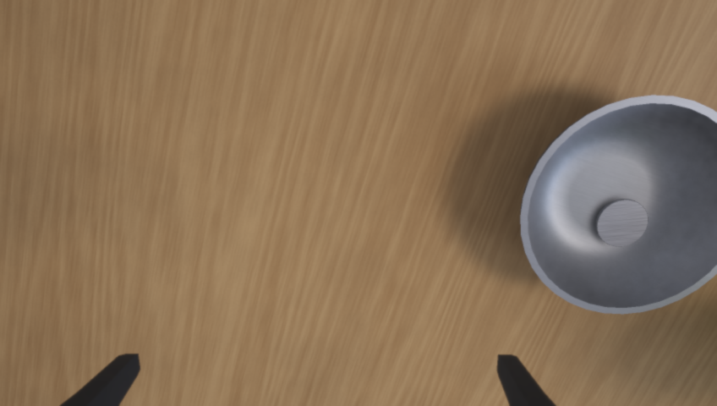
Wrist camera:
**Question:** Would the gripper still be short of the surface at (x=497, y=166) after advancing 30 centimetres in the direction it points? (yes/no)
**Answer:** no

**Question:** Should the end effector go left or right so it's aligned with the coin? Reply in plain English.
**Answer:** To bring the tool in line with the coin, nudge it right.

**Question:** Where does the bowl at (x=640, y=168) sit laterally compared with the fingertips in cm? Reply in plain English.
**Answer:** Taken left-right from the claw, the bowl is located 13.6 centimetres to the right.

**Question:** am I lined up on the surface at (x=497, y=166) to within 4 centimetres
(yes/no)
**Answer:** no

